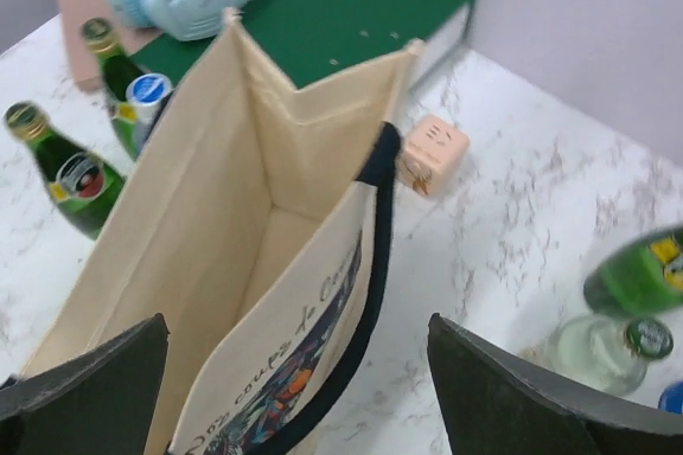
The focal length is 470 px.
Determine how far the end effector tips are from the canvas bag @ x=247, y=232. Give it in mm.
247mm
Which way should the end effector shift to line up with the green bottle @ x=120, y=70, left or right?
Left
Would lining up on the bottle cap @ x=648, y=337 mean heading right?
Yes
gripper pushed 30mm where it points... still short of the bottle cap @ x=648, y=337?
Yes
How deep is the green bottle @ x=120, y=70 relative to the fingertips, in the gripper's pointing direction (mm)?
312mm
